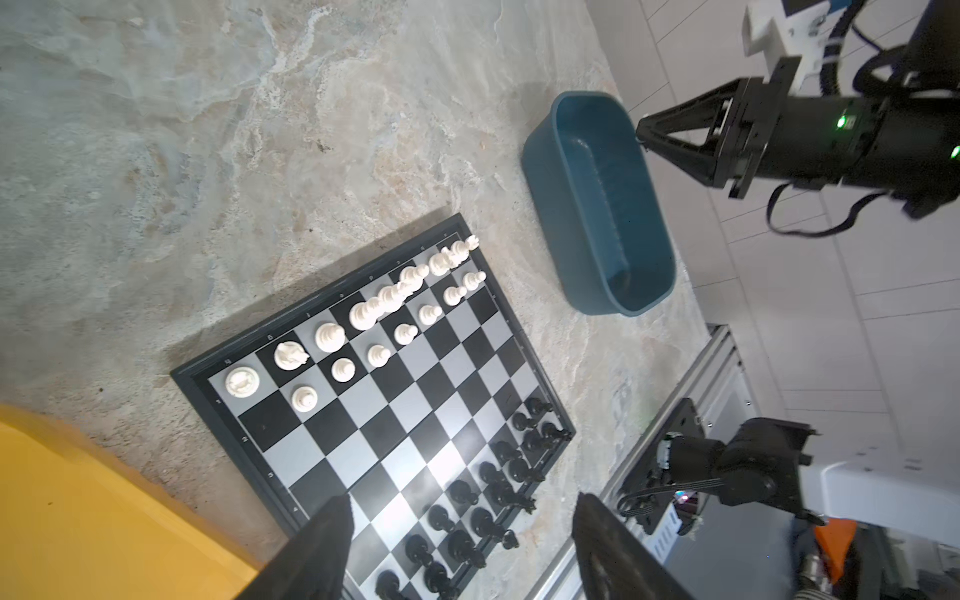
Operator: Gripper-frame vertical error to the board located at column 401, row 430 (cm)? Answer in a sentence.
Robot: The up/down move of the end effector in its own frame that lines it up with the board located at column 401, row 430 is 10.5cm down.
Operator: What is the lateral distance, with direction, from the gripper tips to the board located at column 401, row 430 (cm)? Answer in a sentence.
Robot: The lateral offset of the board located at column 401, row 430 from the gripper fingertips is 4.6cm to the left.
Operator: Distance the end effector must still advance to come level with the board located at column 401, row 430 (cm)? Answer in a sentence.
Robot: The along-axis distance from the fingertips to the board located at column 401, row 430 works out to 14.0cm.
